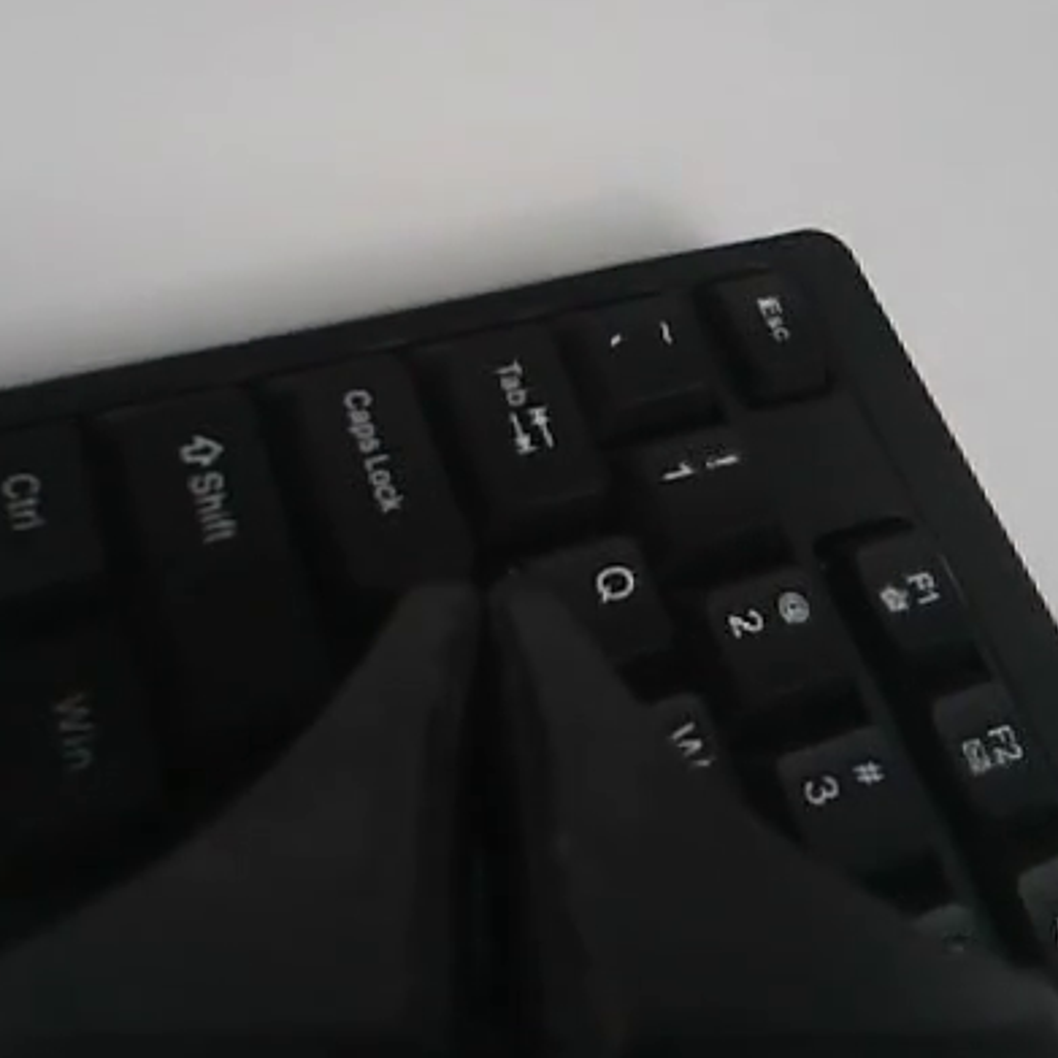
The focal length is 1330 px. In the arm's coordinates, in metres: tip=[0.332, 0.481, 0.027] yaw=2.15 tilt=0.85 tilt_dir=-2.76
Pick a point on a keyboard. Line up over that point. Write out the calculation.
Keyboard: pixel (20, 499)
Spot straight below the gripper: (400, 804)
Gap right in the picture: about -0.045 m
Gap up in the picture: about 0.026 m
Picture right, in the arm's axes = (cos(yaw), sin(yaw)) = (cos(2.15), sin(2.15)) = (-0.547, 0.837)
Picture up, in the arm's axes = (-sin(yaw), cos(yaw)) = (-0.837, -0.547)
Move = gap right * picture right + gap up * picture up = -0.045 * (-0.547, 0.837) + 0.026 * (-0.837, -0.547) = (0.003, -0.052) m
New position = tip + move = (0.332, 0.481) + (0.003, -0.052) = (0.335, 0.429) m
Length of the move = sqrt(0.003^2 + (-0.052)^2) = 0.052 m
Lined up to begin with (within 0.02 m)? 0.052 >= 0.02, so no
